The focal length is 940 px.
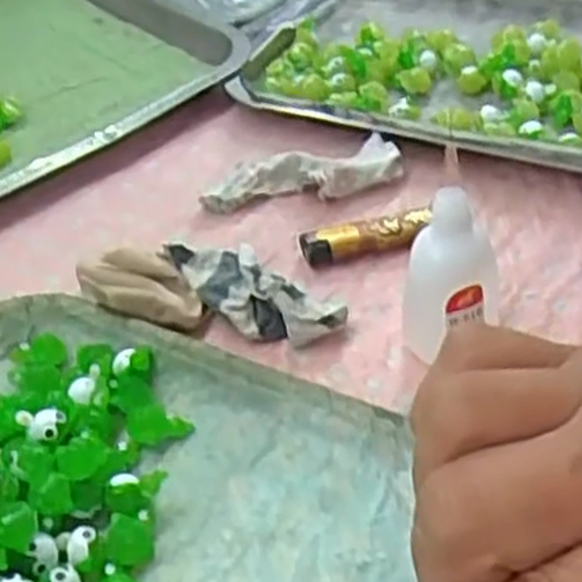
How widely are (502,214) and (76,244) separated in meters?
0.228

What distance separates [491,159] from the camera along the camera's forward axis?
520 millimetres

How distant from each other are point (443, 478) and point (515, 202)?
328 mm

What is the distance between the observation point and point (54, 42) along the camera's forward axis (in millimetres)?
637

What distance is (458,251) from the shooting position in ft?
1.287

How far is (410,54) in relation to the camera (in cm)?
58.0

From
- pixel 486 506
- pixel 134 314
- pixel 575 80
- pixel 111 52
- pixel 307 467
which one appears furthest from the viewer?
pixel 111 52

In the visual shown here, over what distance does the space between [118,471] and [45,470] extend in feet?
0.094

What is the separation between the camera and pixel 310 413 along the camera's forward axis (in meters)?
0.386

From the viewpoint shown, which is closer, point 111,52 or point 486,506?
point 486,506

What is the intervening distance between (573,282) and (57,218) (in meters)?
0.270

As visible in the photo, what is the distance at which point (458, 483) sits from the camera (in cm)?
20.1

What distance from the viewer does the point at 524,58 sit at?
571 millimetres

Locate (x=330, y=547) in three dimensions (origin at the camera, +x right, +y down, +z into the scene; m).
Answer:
(0.015, 0.094, 0.352)

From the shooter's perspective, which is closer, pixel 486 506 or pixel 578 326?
pixel 486 506

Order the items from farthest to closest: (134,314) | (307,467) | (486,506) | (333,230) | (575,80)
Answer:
(575,80) > (333,230) > (134,314) > (307,467) > (486,506)

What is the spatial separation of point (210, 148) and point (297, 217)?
3.29 inches

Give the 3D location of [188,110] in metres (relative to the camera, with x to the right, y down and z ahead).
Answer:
(-0.062, -0.109, 0.557)

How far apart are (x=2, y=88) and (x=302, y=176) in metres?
0.235

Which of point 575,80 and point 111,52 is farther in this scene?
point 111,52

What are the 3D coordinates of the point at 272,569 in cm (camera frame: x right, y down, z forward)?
(-0.7, 10.1, 34.8)

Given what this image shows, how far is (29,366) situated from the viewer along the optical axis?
1.353 feet

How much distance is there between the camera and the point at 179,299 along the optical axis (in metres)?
0.435
